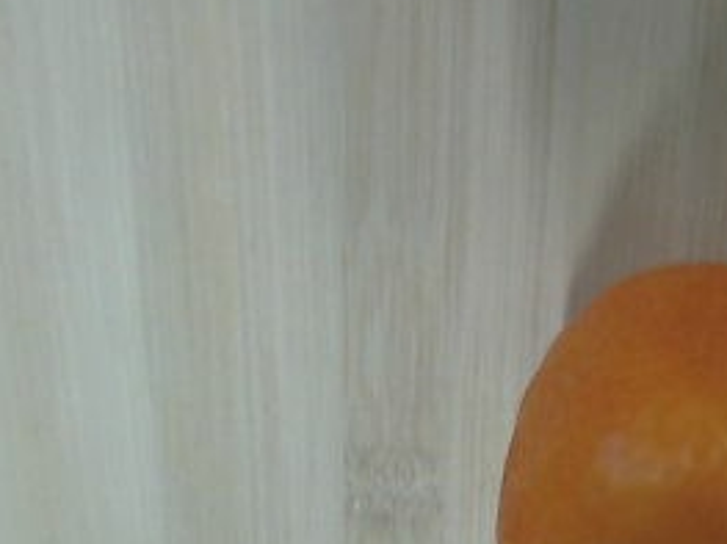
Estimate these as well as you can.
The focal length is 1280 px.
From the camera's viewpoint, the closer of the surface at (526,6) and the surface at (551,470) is the surface at (551,470).
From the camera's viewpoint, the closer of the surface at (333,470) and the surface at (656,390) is the surface at (656,390).
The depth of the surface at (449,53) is 211 mm.
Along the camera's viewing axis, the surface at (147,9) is 223 mm out.
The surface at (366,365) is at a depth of 240 mm.
